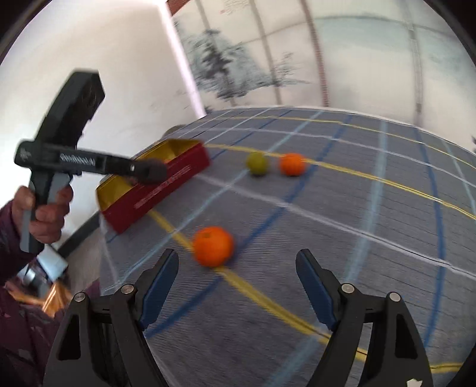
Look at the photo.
Question: I need to know which is nearer the camera, the green fruit at pixel (256, 161) or the orange fruit at pixel (212, 242).
Answer: the orange fruit

Question: Hey, how wide's the green fruit at pixel (256, 161) in millimeters?
Answer: approximately 31 mm

Question: I need the width of the orange fruit at pixel (212, 242). (Unit: millimeters)
Answer: approximately 38 mm

